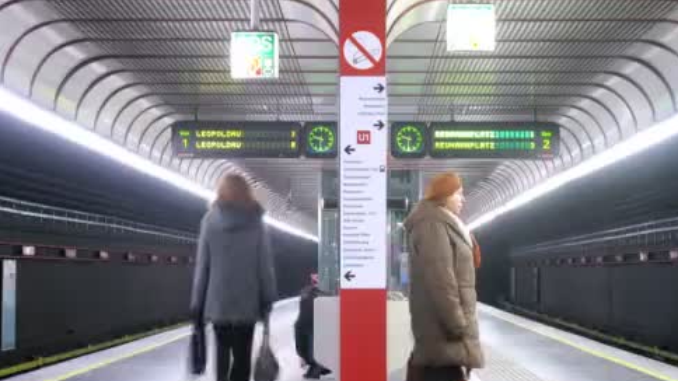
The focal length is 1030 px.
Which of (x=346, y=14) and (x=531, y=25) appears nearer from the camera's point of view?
(x=346, y=14)

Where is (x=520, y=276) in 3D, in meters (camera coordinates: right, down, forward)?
(6.17, 2.93, 34.93)

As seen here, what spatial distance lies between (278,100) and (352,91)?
415 inches

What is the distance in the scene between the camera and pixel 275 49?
11.1m

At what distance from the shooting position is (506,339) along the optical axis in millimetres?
16519

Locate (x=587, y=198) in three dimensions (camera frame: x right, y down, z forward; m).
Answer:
(4.86, 0.15, 20.02)

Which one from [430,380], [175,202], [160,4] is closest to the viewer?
[430,380]

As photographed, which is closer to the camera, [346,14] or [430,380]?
[430,380]

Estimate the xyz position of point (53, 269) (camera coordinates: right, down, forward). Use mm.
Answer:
(-3903, 1083, 14165)

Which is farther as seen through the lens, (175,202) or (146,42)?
(175,202)

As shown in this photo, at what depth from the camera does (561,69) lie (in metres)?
14.8

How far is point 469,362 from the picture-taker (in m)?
4.89

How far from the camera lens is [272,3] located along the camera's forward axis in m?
11.0

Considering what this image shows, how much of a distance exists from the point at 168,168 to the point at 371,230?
12.5m

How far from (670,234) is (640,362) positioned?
3.66 metres

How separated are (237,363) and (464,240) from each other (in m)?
1.76

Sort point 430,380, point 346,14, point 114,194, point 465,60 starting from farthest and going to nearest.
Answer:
point 114,194, point 465,60, point 346,14, point 430,380

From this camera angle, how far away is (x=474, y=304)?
490cm

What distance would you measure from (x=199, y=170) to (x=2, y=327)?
11257 mm

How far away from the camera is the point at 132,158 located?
15.5 metres

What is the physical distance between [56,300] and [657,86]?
8.86m

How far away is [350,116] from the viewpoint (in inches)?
274

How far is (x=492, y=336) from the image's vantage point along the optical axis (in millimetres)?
17132
